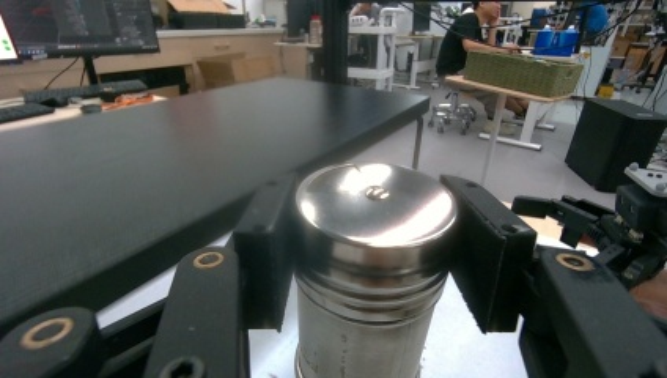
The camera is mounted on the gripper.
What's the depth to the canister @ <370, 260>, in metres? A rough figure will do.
0.06 metres
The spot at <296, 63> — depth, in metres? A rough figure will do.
2.97 metres
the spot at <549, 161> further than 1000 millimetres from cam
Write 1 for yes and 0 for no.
1
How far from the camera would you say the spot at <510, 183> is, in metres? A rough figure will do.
2.18 metres
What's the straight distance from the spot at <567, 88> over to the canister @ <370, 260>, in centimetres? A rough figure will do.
163 centimetres
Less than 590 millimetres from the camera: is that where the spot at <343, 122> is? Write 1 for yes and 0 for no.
1
